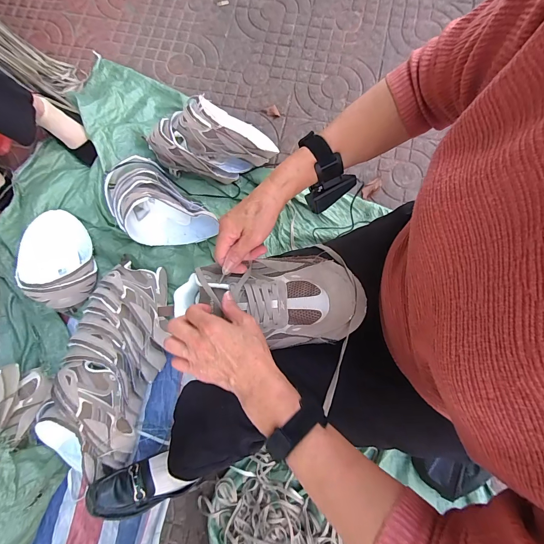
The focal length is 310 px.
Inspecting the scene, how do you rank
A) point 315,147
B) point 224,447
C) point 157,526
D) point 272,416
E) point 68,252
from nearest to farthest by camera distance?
point 272,416 < point 315,147 < point 224,447 < point 157,526 < point 68,252

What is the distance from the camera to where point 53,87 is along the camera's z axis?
86.9 centimetres

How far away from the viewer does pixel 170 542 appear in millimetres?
719

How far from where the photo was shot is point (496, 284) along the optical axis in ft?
0.671

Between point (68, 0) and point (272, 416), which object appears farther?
point (68, 0)

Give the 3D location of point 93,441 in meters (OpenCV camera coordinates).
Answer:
(-0.367, 0.347, 0.640)

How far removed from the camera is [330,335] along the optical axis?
437 millimetres

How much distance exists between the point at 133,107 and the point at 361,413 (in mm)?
1014

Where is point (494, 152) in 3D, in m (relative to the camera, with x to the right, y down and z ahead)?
(0.150, -0.081, 0.212)

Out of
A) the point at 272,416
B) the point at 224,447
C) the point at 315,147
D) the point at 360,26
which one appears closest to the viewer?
the point at 272,416

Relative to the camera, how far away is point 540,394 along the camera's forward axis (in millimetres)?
172

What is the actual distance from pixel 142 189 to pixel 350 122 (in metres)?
0.519

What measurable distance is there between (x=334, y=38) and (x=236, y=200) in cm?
61.0

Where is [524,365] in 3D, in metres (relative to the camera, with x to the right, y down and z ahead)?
(0.143, 0.053, 0.178)

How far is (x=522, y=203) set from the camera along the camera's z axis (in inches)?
7.61

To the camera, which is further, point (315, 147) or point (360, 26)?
point (360, 26)

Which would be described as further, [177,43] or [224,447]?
[177,43]

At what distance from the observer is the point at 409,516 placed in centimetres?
25.3

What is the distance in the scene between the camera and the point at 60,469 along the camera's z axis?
0.688 meters

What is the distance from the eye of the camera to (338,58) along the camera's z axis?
960 mm

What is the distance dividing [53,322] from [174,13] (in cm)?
100.9

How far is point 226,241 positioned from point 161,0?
1.072 m

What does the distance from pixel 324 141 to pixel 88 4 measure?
45.07 inches
